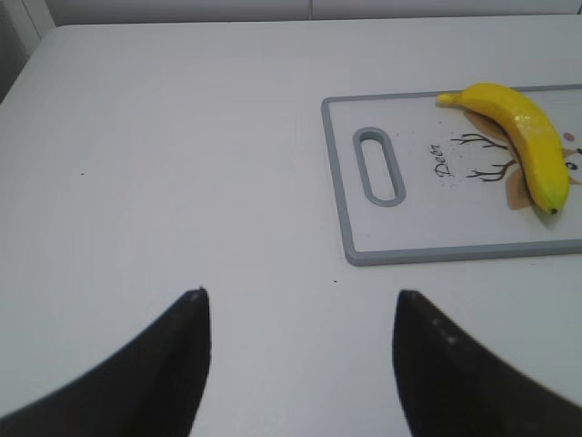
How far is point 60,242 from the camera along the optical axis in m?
0.41

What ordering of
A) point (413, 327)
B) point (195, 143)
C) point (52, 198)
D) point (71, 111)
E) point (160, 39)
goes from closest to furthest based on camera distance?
1. point (413, 327)
2. point (52, 198)
3. point (195, 143)
4. point (71, 111)
5. point (160, 39)

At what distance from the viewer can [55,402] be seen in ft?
0.23

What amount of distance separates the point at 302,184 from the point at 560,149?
0.25m

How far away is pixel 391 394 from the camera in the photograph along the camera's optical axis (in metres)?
0.32

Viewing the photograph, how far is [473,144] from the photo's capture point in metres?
0.48

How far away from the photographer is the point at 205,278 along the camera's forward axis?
384mm

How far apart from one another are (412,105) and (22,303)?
437mm

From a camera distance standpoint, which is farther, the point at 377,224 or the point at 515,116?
the point at 515,116

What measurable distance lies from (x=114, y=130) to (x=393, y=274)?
0.34 metres

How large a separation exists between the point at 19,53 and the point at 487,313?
2.317 feet

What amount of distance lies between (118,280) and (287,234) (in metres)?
0.15

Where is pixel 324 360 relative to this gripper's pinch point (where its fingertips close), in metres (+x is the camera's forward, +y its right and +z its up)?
(0.218, 0.021, -0.085)

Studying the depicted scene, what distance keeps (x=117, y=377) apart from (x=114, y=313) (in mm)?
316

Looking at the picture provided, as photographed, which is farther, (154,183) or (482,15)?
(482,15)

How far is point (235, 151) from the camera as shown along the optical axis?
48.3cm

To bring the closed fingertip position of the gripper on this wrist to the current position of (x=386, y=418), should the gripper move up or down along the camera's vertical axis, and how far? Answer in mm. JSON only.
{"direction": "down", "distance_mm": 115}

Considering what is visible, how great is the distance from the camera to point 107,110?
0.53 meters

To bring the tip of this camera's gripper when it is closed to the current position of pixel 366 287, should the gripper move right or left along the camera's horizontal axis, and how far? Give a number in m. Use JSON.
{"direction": "right", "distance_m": 0.060}

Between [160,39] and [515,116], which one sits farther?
[160,39]

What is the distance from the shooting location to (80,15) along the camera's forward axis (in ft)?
2.23

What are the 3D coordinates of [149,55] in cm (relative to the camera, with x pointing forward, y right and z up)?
(60.4, -19.3, 20.2)

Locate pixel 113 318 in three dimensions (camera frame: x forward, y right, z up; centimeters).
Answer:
(36.2, -14.5, -9.1)

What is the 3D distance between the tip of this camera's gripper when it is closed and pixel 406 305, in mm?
29

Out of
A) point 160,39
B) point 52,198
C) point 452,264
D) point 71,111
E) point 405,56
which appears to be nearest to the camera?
point 452,264

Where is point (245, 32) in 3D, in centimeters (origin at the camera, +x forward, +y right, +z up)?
(63.7, -6.7, 24.5)

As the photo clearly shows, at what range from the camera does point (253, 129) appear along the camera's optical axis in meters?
0.51
